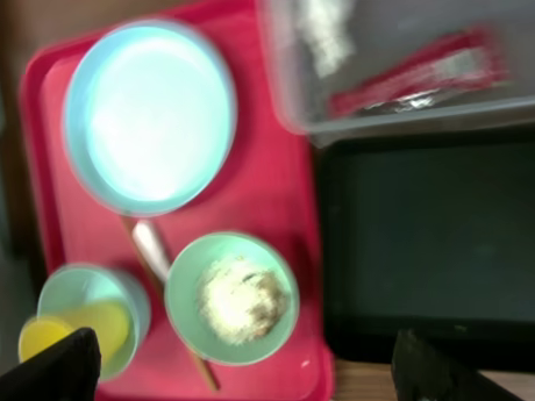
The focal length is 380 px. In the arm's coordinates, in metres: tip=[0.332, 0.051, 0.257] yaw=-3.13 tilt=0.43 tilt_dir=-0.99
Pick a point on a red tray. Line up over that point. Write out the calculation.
Red tray: at (257, 202)
Going straight down, the gripper lands at: (314, 228)
Gap right in the image ≈ -0.055 m
Gap up in the image ≈ 0.022 m
Image right, in the arm's axes = (cos(yaw), sin(yaw)) = (cos(-3.13), sin(-3.13)) = (-1.000, -0.012)
Image up, in the arm's axes = (-sin(yaw), cos(yaw)) = (0.012, -1.000)
Move = gap right × image right + gap up × image up = -0.055 × (-1.000, -0.012) + 0.022 × (0.012, -1.000) = (0.055, -0.021) m
Target = tip + move = (0.332, 0.051) + (0.055, -0.021) = (0.387, 0.030) m
Length of the move = √(0.055² + (-0.021)²) = 0.059 m
Lined up before moving (within 0.02 m)? 0.059 ≥ 0.02, so no
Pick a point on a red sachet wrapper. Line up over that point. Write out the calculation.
Red sachet wrapper: at (456, 65)
Going straight down, the gripper lands at: (314, 228)
Gap right in the image ≈ 0.111 m
Gap up in the image ≈ 0.137 m
Image right, in the arm's axes = (cos(yaw), sin(yaw)) = (cos(-3.13), sin(-3.13)) = (-1.000, -0.012)
Image up, in the arm's axes = (-sin(yaw), cos(yaw)) = (0.012, -1.000)
Move = gap right × image right + gap up × image up = 0.111 × (-1.000, -0.012) + 0.137 × (0.012, -1.000) = (-0.109, -0.138) m
Target = tip + move = (0.332, 0.051) + (-0.109, -0.138) = (0.223, -0.087) m
Length of the move = √((-0.109)² + (-0.138)²) = 0.176 m
Lined up before moving (within 0.02 m)? 0.176 ≥ 0.02, so no
